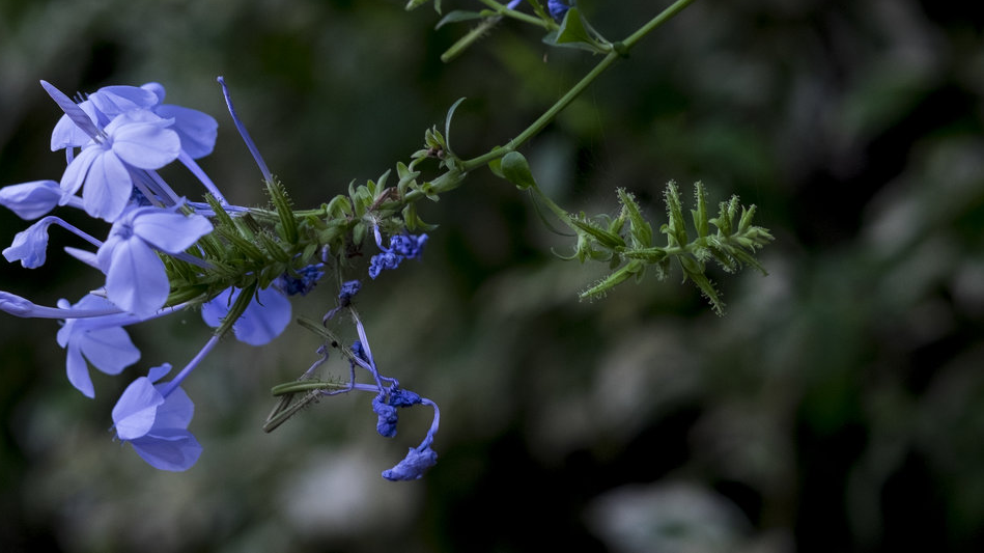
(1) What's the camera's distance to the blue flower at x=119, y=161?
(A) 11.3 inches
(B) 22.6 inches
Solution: A
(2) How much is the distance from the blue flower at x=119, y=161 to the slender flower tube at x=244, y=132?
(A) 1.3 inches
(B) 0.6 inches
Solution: A
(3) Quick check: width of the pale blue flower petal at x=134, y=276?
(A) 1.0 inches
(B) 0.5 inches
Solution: B
